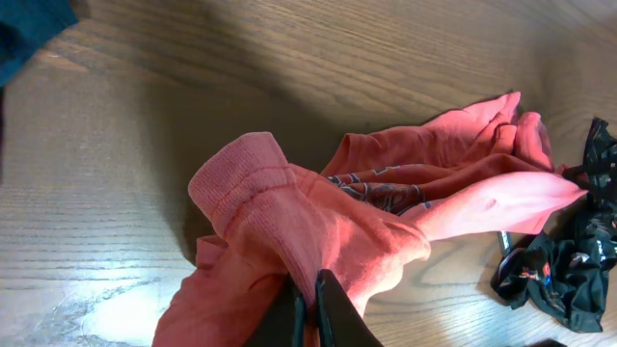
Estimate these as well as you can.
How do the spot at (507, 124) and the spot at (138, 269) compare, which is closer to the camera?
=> spot at (138, 269)
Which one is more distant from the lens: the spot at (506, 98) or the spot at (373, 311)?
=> spot at (506, 98)
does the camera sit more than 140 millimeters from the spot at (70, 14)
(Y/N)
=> Y.
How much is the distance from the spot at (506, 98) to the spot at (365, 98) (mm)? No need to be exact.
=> 273
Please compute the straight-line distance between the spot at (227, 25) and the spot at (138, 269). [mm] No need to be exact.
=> 250
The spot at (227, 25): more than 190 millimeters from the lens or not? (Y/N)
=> Y.
